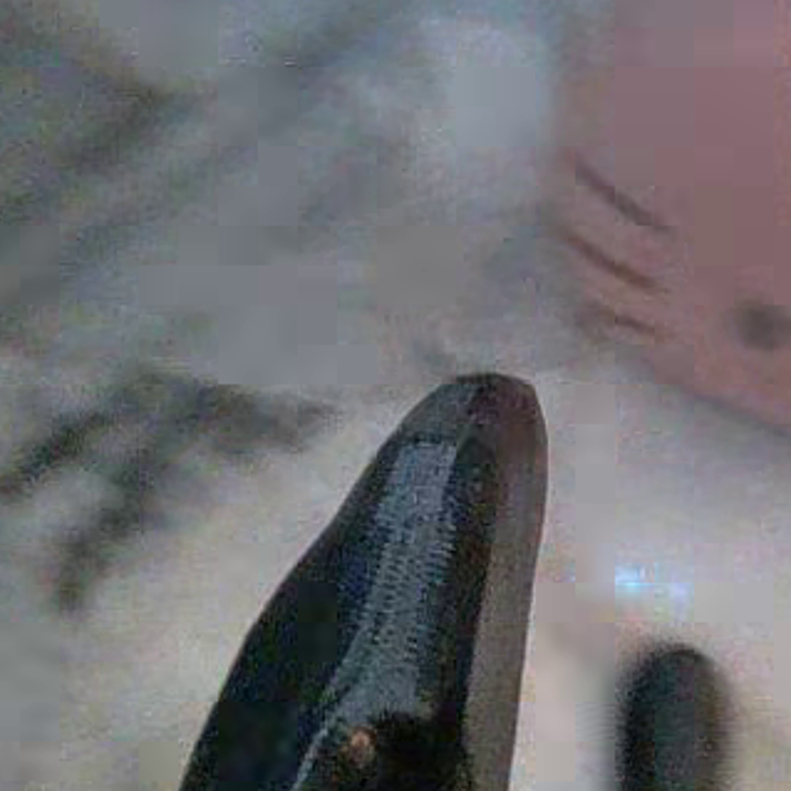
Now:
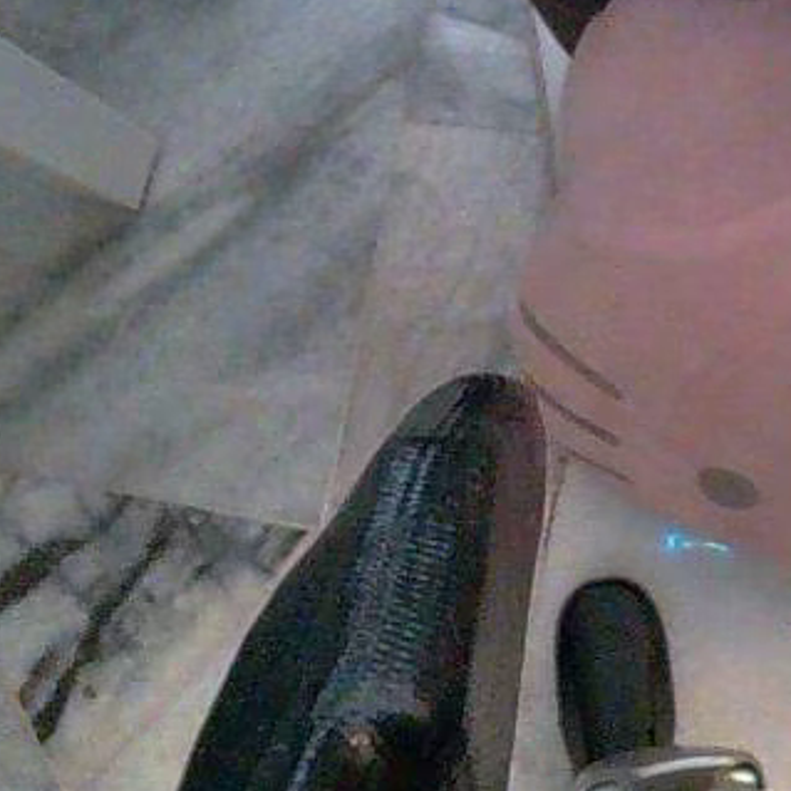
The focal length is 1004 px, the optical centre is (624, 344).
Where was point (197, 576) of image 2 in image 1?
[223, 453]
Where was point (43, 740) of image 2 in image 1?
[66, 613]
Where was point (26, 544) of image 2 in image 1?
[52, 420]
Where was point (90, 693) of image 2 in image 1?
[113, 568]
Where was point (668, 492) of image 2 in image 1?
[701, 341]
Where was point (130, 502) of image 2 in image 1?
[158, 379]
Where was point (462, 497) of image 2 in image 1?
on the gripper
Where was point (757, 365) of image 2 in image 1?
out of view
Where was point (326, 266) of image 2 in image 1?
[353, 153]
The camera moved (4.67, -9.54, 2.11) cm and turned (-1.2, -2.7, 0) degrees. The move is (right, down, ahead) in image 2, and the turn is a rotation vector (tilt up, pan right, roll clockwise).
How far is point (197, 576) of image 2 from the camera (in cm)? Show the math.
Same point in image 1: (223, 453)
Lens distortion: small
Without the rotation = (223, 453) rotated by (1.2, 2.7, 0) degrees = (278, 430)
Shift in y = 430 − 576 = -146 px
Pixels from centre = 430 − 344 = 86 px
Depth = (focal length × move down − pixels from centre × move ahead) / shift = (1004 × (-9.54) − 86 × 2.11) / (-146) = (-9578.16 − 181.46) / (-146) = -9759.62 / (-146) = 66.8 cm
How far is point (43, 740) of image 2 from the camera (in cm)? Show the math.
Same point in image 1: (66, 613)
Lens distortion: small
Without the rotation = (66, 613) rotated by (1.2, 2.7, 0) degrees = (129, 584)
Shift in y = 584 − 740 = -156 px
Pixels from centre = 584 − 344 = 240 px
Depth = (focal length × move down − pixels from centre × move ahead) / shift = (1004 × (-9.54) − 240 × 2.11) / (-156) = (-9578.16 − 506.4) / (-156) = -10084.56 / (-156) = 64.6 cm
